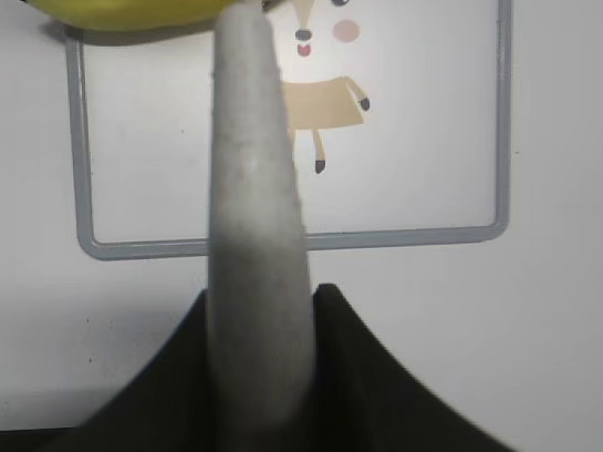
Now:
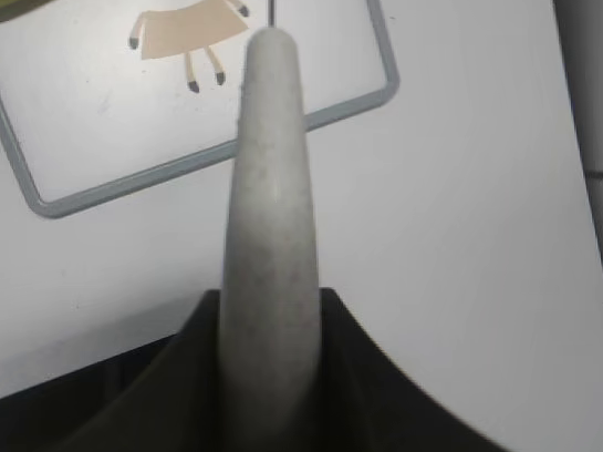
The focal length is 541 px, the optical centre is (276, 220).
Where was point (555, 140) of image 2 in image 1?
out of view
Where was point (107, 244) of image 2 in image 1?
[144, 303]
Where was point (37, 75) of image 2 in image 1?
[131, 110]
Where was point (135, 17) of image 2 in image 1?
hidden
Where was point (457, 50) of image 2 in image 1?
[581, 207]
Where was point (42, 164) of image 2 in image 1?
[105, 201]
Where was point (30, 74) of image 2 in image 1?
[124, 107]
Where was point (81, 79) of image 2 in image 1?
[174, 126]
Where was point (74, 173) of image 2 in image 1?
[135, 220]
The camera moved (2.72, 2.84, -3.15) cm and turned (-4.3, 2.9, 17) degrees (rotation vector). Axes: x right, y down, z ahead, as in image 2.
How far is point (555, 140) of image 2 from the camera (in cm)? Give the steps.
In image 1: out of view, so can't triangulate
Depth by eye ≈ 34.6 cm
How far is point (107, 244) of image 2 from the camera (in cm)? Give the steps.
In image 1: (144, 303)
Lens distortion: small
Corrected for the turn = (144, 303) rotated by (4.3, -2.9, -17) degrees = (141, 302)
Parallax in y = 302 - 244 = 58 px
Pixels from centre = 302 - 220 = 82 px
Depth = (focal length * move down - pixels from centre * move ahead) / parallax = (541 * 2.84 - 82 * (-3.15)) / 58 = (1536.44 - (-258.3)) / 58 = 1794.74 / 58 = 30.9 cm
